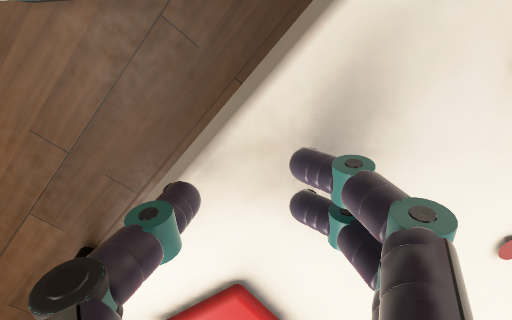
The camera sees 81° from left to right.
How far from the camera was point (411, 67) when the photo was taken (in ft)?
0.376

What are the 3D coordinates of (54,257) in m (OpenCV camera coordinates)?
(-0.745, 0.361, 1.100)

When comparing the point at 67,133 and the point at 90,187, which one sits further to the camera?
the point at 90,187

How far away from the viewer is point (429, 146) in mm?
132

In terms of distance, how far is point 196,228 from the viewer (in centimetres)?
14.7

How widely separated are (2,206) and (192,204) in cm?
120.3

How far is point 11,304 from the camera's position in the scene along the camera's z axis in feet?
3.960

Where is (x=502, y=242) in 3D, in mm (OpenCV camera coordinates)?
(135, 45, 163)

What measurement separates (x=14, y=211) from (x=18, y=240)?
132 mm

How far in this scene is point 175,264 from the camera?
15.8 cm

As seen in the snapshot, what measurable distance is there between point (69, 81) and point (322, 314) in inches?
34.73

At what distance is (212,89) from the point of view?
835 millimetres

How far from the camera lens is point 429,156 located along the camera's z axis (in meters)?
0.134

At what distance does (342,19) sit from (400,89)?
0.037m

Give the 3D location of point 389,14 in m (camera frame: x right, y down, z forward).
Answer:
(0.047, -0.052, 0.105)

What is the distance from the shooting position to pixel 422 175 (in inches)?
5.46

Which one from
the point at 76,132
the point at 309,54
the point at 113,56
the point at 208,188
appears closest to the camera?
the point at 309,54

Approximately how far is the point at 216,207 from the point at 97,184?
0.959 metres

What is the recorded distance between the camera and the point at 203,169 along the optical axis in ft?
0.430

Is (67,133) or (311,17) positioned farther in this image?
(67,133)

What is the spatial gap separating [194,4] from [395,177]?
74.5cm

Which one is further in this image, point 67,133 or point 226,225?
point 67,133

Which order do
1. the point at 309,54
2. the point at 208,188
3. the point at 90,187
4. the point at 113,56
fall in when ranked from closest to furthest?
1. the point at 309,54
2. the point at 208,188
3. the point at 113,56
4. the point at 90,187
